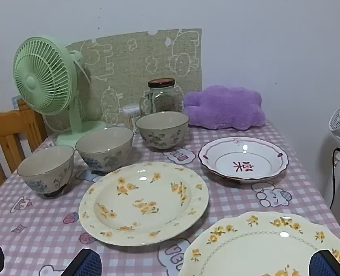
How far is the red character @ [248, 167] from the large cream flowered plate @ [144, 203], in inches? 8.5 in
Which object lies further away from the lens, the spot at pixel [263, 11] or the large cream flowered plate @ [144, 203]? The spot at pixel [263, 11]
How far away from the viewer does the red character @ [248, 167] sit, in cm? 47.7 cm
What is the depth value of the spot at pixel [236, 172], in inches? 18.3 in
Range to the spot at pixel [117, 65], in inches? 28.8 in
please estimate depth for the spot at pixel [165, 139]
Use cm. 54.2 cm
